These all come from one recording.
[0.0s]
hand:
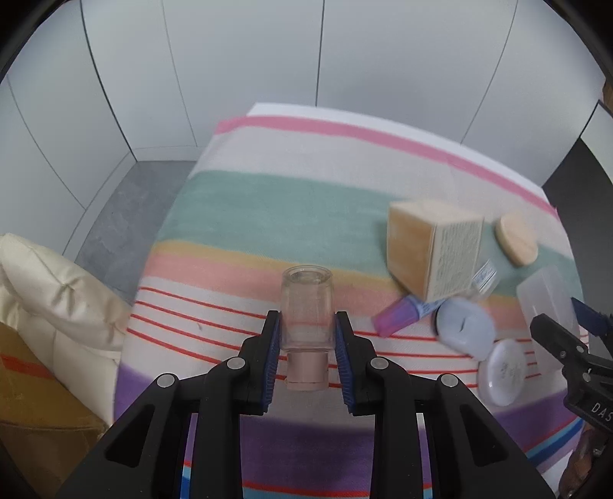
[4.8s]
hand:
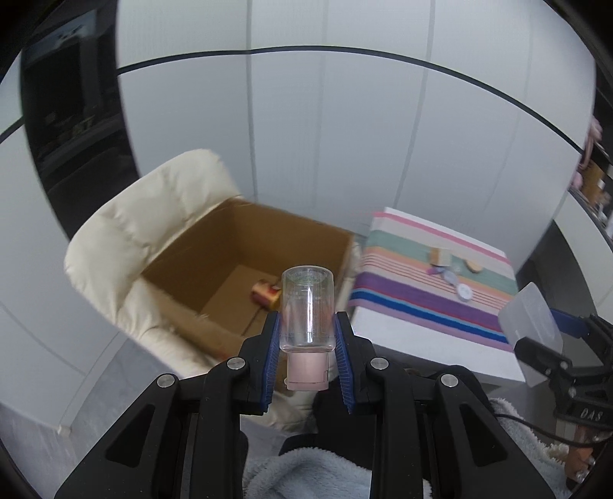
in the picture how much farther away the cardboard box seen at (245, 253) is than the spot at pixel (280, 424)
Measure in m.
0.303 m
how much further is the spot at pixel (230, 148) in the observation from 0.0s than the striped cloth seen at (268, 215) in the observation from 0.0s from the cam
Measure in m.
0.041 m
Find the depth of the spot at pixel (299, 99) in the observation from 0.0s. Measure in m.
0.574 m
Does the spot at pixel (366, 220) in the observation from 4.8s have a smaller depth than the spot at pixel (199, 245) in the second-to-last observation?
No
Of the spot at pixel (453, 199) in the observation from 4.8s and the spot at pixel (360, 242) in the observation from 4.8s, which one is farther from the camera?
The spot at pixel (360, 242) in the observation from 4.8s
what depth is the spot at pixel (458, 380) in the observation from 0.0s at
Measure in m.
0.060 m
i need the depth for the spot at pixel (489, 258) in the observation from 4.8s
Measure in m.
0.658 m
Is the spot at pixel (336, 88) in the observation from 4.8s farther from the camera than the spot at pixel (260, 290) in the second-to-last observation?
Yes
